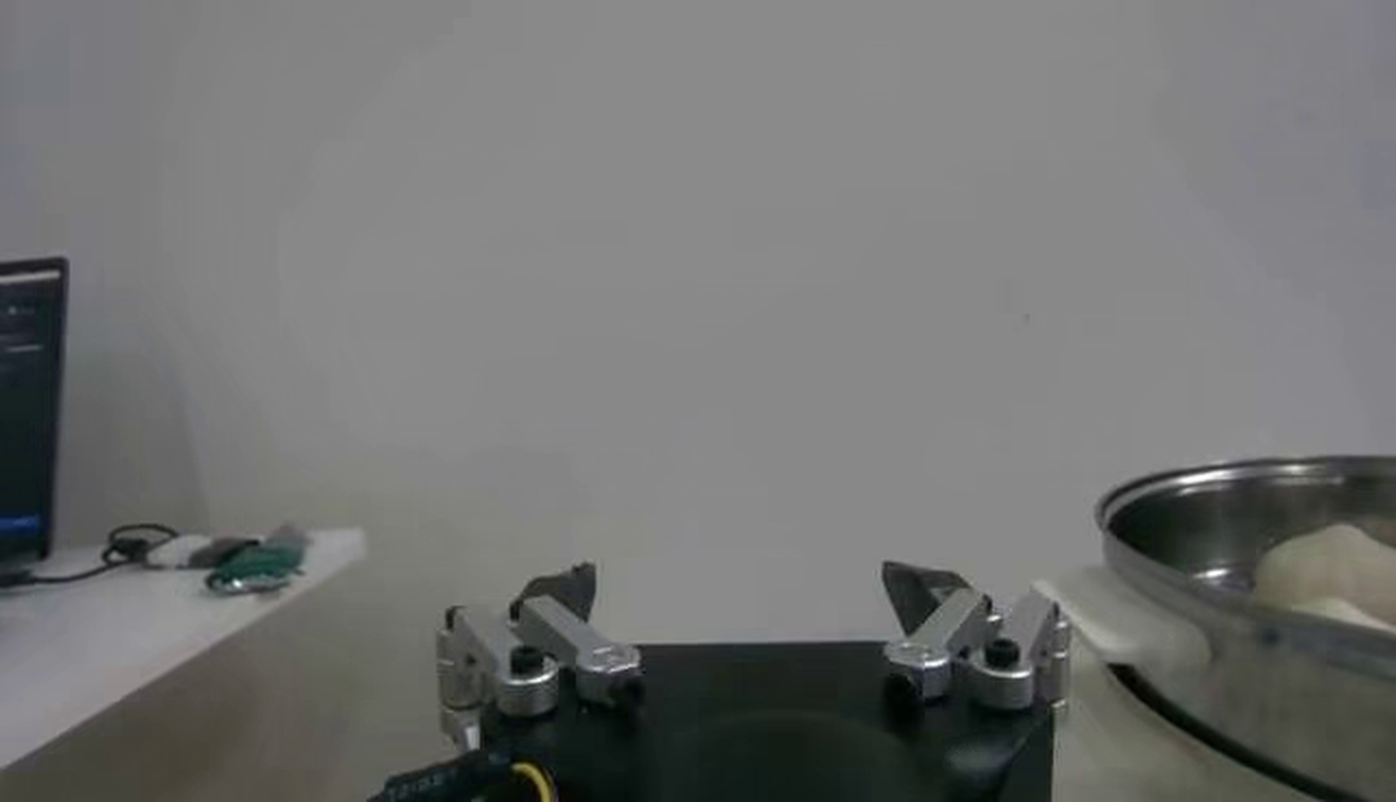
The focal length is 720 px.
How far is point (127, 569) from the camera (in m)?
0.54
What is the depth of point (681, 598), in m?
0.69
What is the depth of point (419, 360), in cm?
68.4
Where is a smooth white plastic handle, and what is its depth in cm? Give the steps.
Pixel: (1130, 630)
Edges: (1054, 580), (1187, 668)
Size in pixels = √((1187 - 1054)² + (668 - 580)²) = 159 px
Physical size ≈ 7.7 cm
Distance = focal length × physical size / size in pixels = 720 × 7.7 / 159 = 34.9 cm
